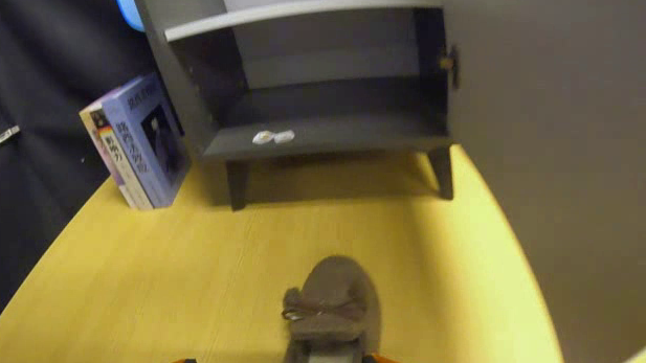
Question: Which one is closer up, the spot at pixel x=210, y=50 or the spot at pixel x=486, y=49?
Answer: the spot at pixel x=486, y=49

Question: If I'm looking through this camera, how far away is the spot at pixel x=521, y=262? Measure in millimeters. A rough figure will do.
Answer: 375 millimeters

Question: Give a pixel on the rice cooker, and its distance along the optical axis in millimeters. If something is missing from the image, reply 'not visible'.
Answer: not visible

